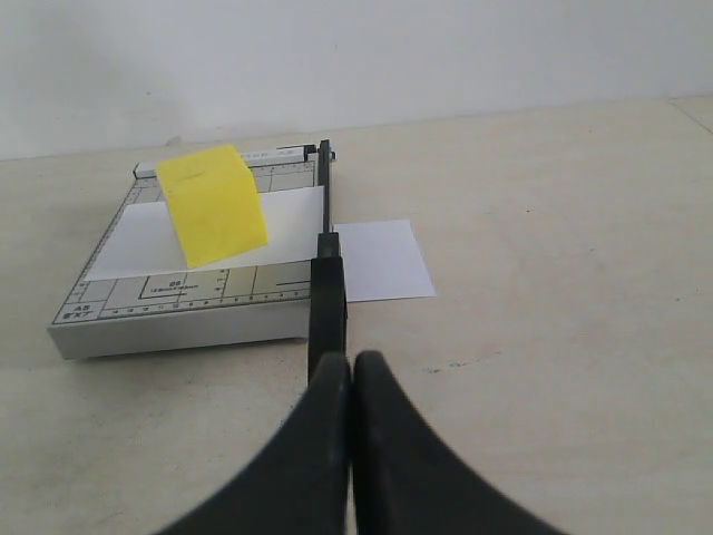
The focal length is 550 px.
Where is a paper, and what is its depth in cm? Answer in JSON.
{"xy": [208, 188], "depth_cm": 37.6}
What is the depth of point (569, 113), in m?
0.65
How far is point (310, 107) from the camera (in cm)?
65.7
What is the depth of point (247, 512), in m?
0.06
